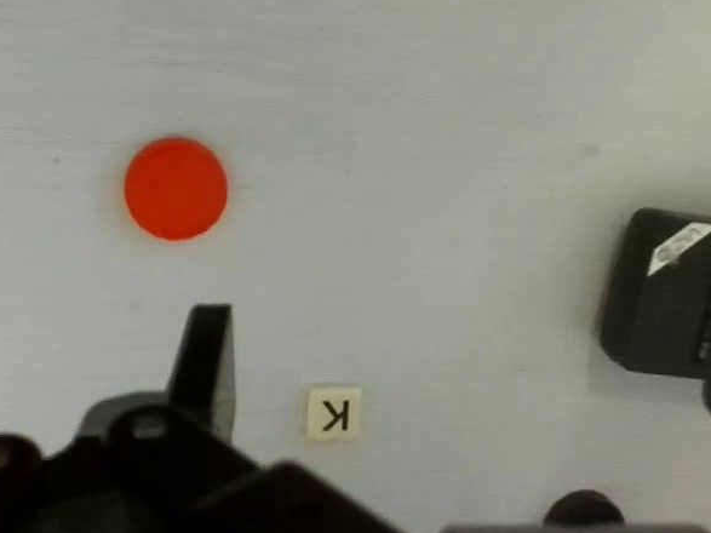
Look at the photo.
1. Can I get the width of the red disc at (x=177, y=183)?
About 3.2 centimeters.
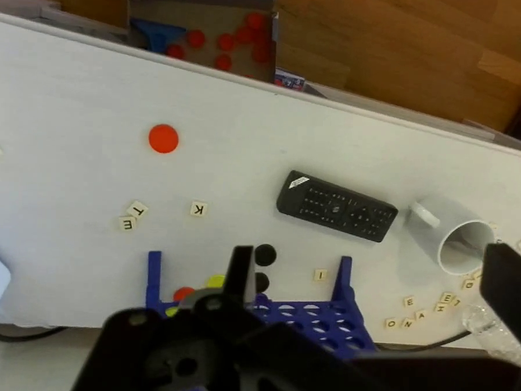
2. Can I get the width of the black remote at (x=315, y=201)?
About 5.5 centimeters.
